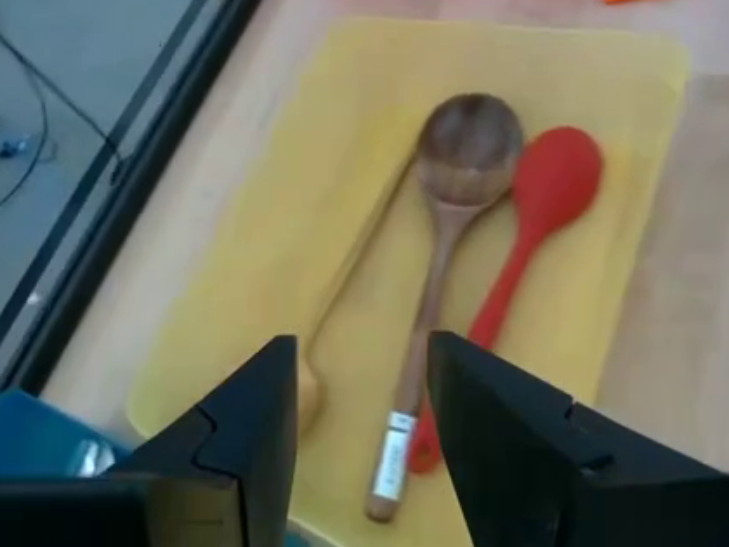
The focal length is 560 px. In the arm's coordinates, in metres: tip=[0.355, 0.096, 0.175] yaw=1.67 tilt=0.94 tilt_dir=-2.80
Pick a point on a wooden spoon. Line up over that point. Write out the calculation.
Wooden spoon: at (471, 136)
Where the gripper would land: (453, 492)
Gap right in the picture ≈ 0.037 m
Gap up in the picture ≈ 0.173 m
Picture right, in the arm's axes = (cos(yaw), sin(yaw)) = (cos(1.67), sin(1.67)) = (-0.099, 0.995)
Picture up, in the arm's axes = (-sin(yaw), cos(yaw)) = (-0.995, -0.099)
Move = gap right * picture right + gap up * picture up = 0.037 * (-0.099, 0.995) + 0.173 * (-0.995, -0.099) = (-0.176, 0.020) m
Target = tip + move = (0.355, 0.096) + (-0.176, 0.020) = (0.179, 0.116) m
Distance to move = sqrt((-0.176)^2 + 0.020^2) = 0.177 m
Lined up to begin with (within 0.02 m)? 0.177 >= 0.02, so no
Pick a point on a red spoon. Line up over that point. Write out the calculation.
Red spoon: at (556, 179)
Where the gripper would land: (453, 492)
Gap right in the picture ≈ 0.073 m
Gap up in the picture ≈ 0.139 m
Picture right, in the arm's axes = (cos(yaw), sin(yaw)) = (cos(1.67), sin(1.67)) = (-0.099, 0.995)
Picture up, in the arm's axes = (-sin(yaw), cos(yaw)) = (-0.995, -0.099)
Move = gap right * picture right + gap up * picture up = 0.073 * (-0.099, 0.995) + 0.139 * (-0.995, -0.099) = (-0.146, 0.059) m
Target = tip + move = (0.355, 0.096) + (-0.146, 0.059) = (0.209, 0.155) m
Distance to move = sqrt((-0.146)^2 + 0.059^2) = 0.157 m
Lined up to begin with (within 0.02 m)? 0.157 >= 0.02, so no
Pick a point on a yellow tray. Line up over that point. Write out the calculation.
Yellow tray: at (321, 247)
Where the gripper would land: (453, 492)
Gap right in the picture ≈ -0.059 m
Gap up in the picture ≈ 0.142 m
Picture right, in the arm's axes = (cos(yaw), sin(yaw)) = (cos(1.67), sin(1.67)) = (-0.099, 0.995)
Picture up, in the arm's axes = (-sin(yaw), cos(yaw)) = (-0.995, -0.099)
Move = gap right * picture right + gap up * picture up = -0.059 * (-0.099, 0.995) + 0.142 * (-0.995, -0.099) = (-0.135, -0.073) m
Target = tip + move = (0.355, 0.096) + (-0.135, -0.073) = (0.220, 0.023) m
Distance to move = sqrt((-0.135)^2 + (-0.073)^2) = 0.153 m
Lined up to begin with (within 0.02 m)? 0.153 >= 0.02, so no
